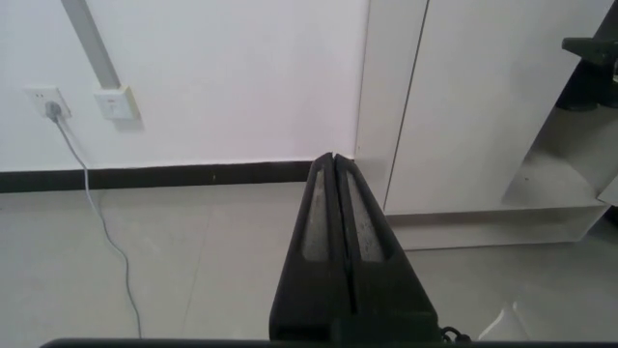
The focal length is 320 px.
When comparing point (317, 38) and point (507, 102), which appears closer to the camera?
point (507, 102)

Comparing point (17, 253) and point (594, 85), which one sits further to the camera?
point (17, 253)

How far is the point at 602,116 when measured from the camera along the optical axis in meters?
0.593

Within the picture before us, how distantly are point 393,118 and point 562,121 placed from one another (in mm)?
491

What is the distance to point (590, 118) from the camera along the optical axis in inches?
24.26

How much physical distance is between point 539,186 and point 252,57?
650mm

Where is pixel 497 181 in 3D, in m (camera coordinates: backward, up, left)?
(-0.563, -0.007, -0.353)

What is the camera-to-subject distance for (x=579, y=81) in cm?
52.8

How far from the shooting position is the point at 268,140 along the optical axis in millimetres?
746

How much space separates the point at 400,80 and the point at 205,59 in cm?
39.6

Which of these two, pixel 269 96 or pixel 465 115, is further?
pixel 269 96

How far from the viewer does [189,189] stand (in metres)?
0.793

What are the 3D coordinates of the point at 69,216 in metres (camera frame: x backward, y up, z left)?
(-0.736, -0.092, 0.564)

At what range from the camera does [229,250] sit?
0.682m

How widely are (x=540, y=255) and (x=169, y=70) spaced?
90.3 centimetres

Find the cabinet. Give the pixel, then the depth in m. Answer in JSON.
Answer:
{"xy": [484, 98], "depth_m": 0.447}

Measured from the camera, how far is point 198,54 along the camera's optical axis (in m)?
0.615

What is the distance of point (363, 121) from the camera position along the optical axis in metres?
0.663
